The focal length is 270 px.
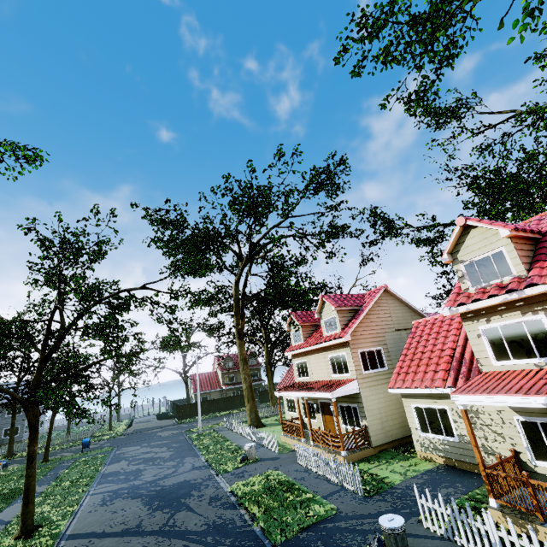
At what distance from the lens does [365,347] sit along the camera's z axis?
56.2 feet

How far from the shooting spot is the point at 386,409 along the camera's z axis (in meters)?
16.1

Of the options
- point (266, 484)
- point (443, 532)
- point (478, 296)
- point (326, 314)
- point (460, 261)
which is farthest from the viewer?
point (326, 314)

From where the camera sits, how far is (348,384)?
1573cm

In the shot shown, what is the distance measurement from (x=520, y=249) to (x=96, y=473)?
28.9 meters

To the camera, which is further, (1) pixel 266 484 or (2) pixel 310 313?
(2) pixel 310 313

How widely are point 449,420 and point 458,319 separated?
488 cm

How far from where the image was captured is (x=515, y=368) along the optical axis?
9109mm

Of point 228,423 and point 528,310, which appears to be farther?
point 228,423

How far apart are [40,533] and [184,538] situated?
24.3 feet

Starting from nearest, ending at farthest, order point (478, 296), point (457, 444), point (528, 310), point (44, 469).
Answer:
point (528, 310) → point (478, 296) → point (457, 444) → point (44, 469)

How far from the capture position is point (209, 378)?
5388 centimetres

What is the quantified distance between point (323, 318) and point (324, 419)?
7052 mm

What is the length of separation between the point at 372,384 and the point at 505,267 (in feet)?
32.6

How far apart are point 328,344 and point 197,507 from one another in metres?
10.7

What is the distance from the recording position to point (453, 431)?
11.9 metres

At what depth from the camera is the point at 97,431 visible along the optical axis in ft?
143

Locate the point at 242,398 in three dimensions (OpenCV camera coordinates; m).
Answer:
(-5.46, 21.90, 47.84)

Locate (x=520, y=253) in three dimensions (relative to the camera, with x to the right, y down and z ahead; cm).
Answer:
(828, -67, 915)

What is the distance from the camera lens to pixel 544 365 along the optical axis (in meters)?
8.44

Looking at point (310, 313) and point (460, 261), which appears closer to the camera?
point (460, 261)

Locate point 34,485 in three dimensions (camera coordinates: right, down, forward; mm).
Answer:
(-10904, 9656, 12484)

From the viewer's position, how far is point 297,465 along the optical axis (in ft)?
50.3
